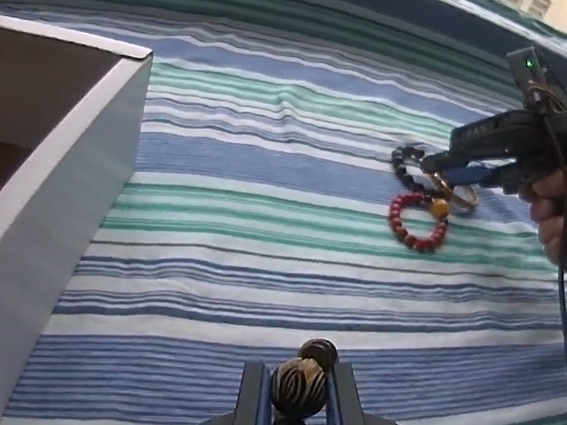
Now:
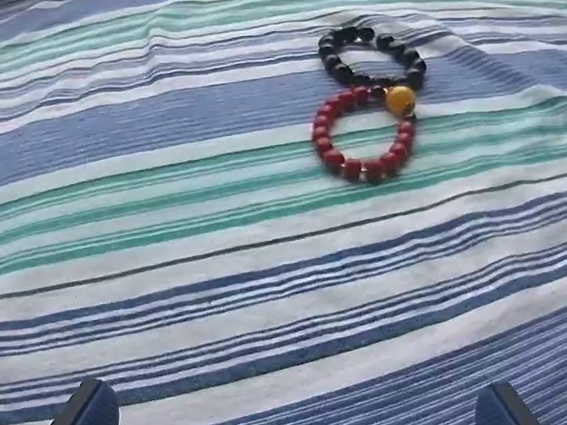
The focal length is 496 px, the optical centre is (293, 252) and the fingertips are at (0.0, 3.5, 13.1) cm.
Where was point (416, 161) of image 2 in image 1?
[444, 246]
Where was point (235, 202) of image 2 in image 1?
[345, 238]
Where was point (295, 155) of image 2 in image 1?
[378, 222]
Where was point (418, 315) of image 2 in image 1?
[439, 326]
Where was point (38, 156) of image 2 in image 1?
[213, 163]
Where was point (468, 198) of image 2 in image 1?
[469, 275]
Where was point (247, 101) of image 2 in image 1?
[349, 178]
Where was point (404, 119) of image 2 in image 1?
[441, 221]
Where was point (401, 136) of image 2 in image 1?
[438, 230]
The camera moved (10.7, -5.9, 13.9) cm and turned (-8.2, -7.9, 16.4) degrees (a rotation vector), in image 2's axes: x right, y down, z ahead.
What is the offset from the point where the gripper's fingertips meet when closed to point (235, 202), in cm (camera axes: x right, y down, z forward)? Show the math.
Match in image 1: (345, 238)
Lens distortion: small
With the camera's turn undone = (345, 238) rotated by (8.2, 7.9, -16.4) degrees = (399, 141)
Shift in x = 399 - 235 = 164 px
Pixels from centre = 399 - 293 = 106 px
Depth = (focal length · move right - pixels from centre · move ahead) / shift = (496 · 10.7 - 106 · 13.9) / 164 = (5307.2 - 1473.4) / 164 = 3833.8 / 164 = 23.4 cm
Right of the camera = (x - centre x) · depth / focal length = (235 - 293) · 23.4 / 496 = -2.7 cm
Down from the camera = (y - centre y) · depth / focal length = (202 - 252) · 23.4 / 496 = -2.4 cm
Offset = (right, down, depth) - fingertips = (-2.7, -2.4, 23.4) - (0.0, 3.5, 13.1) = (-2.7, -5.9, 10.3) cm
Would the fingertips close on that exact spot? no
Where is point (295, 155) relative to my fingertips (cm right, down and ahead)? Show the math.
Match in image 1: (378, 222)
Lens distortion: small
With the camera's turn undone = (378, 222) rotated by (8.2, 7.9, -16.4) degrees = (429, 114)
Shift in x = 429 - 295 = 134 px
Pixels from centre = 429 - 293 = 136 px
Depth = (focal length · move right - pixels from centre · move ahead) / shift = (496 · 10.7 - 136 · 13.9) / 134 = (5307.2 - 1890.4) / 134 = 3416.8 / 134 = 25.5 cm
Right of the camera = (x - centre x) · depth / focal length = (295 - 293) · 25.5 / 496 = 0.1 cm
Down from the camera = (y - centre y) · depth / focal length = (155 - 252) · 25.5 / 496 = -5.0 cm
Offset = (right, down, depth) - fingertips = (0.1, -5.0, 25.5) - (0.0, 3.5, 13.1) = (0.1, -8.5, 12.4) cm
Would the fingertips close on that exact spot? no
